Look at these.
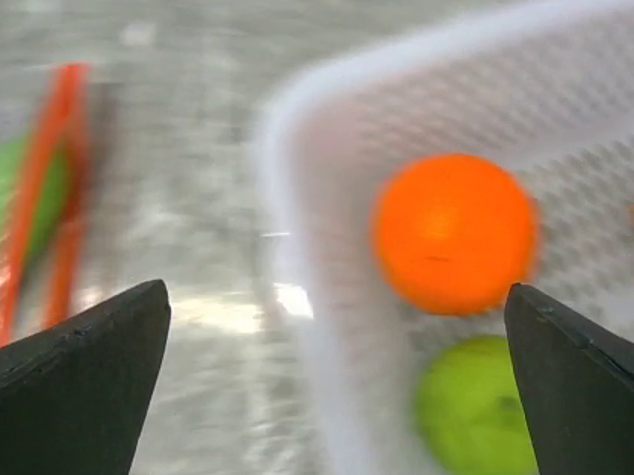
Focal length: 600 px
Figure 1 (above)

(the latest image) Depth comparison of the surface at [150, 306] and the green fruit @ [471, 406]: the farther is the green fruit @ [471, 406].
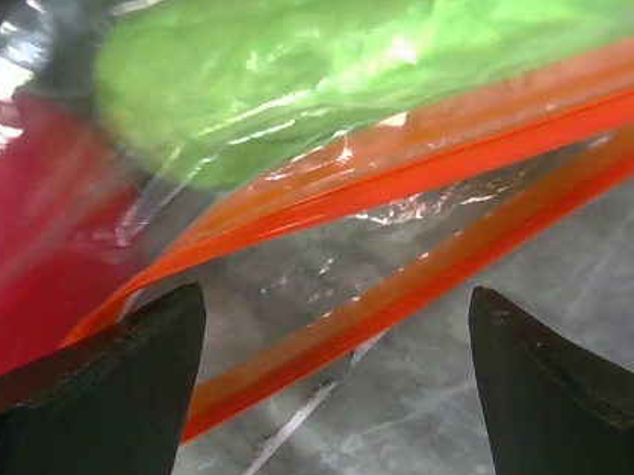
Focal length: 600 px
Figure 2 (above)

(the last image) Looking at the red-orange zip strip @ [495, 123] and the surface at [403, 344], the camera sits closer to the red-orange zip strip @ [495, 123].
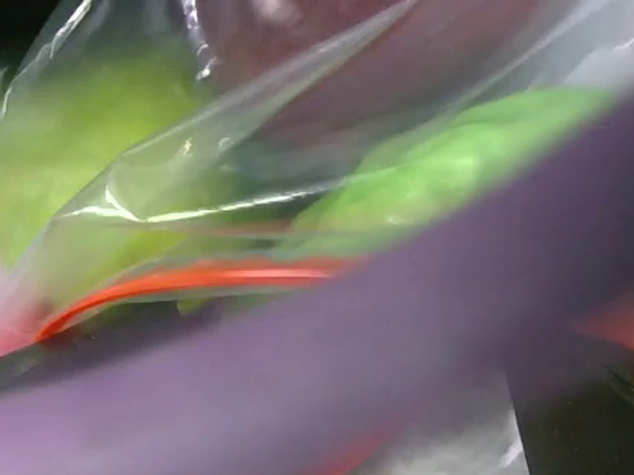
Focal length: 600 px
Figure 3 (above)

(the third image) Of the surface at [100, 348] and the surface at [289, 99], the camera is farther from the surface at [289, 99].
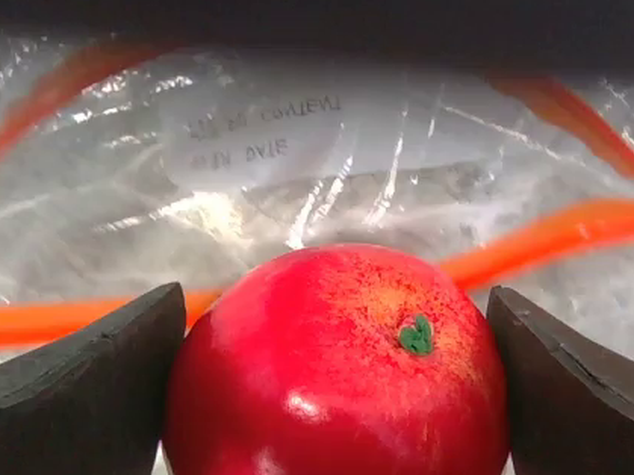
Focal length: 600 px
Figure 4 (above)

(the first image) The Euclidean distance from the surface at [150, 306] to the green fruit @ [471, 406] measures 15.2 centimetres.
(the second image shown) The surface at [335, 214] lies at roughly 15.2 centimetres from the camera.
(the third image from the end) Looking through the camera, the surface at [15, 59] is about 16.3 centimetres away.
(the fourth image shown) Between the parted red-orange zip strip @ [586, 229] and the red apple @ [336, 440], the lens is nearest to the red apple.
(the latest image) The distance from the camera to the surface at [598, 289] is 16.4 centimetres.
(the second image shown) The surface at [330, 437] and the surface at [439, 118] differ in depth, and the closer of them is the surface at [439, 118].
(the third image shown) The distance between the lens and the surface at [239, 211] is 20.2 centimetres.
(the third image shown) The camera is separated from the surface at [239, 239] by 19.7 centimetres.
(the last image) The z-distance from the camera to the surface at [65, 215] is 19.1 centimetres.
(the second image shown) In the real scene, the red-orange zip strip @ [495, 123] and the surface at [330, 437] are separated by 10.1 centimetres, point to point.
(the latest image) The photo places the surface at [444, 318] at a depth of 11.2 centimetres.
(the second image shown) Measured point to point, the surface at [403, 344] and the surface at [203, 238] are 6.1 centimetres apart.
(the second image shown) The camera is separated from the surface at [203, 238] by 15.6 centimetres.
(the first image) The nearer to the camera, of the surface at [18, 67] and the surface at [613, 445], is the surface at [613, 445].
